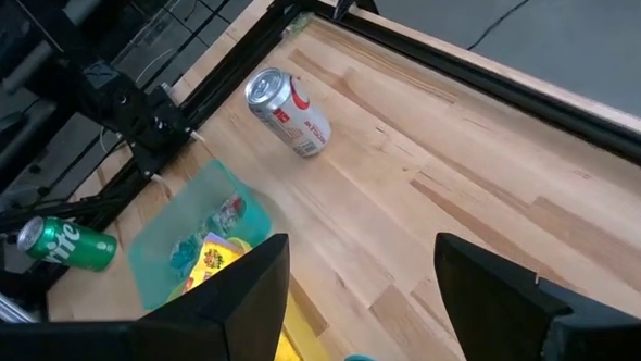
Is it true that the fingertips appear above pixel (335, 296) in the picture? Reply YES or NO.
YES.

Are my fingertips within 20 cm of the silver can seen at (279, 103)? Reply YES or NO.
NO.

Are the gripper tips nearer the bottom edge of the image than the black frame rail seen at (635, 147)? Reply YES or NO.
YES.

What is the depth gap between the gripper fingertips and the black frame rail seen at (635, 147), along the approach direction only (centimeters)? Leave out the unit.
21.4

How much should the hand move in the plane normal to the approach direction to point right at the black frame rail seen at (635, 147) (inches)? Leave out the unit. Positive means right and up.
[10.4, -0.8]

